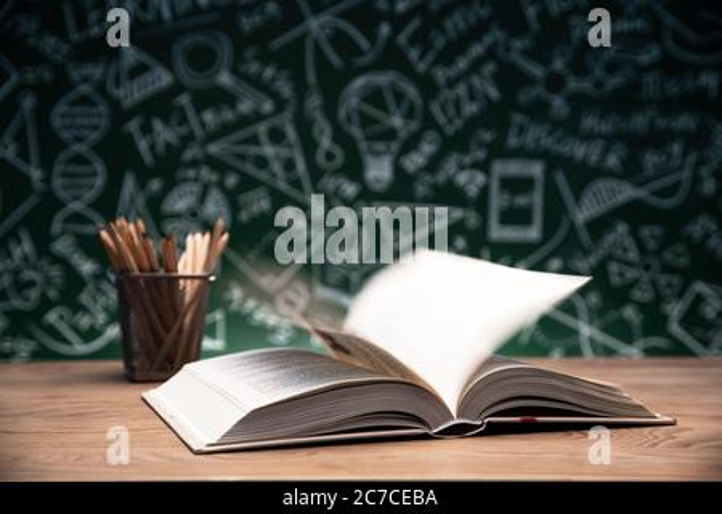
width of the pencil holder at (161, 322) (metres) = 0.091
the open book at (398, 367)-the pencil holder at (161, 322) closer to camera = open book
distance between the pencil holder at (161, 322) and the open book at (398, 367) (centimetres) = 30.8
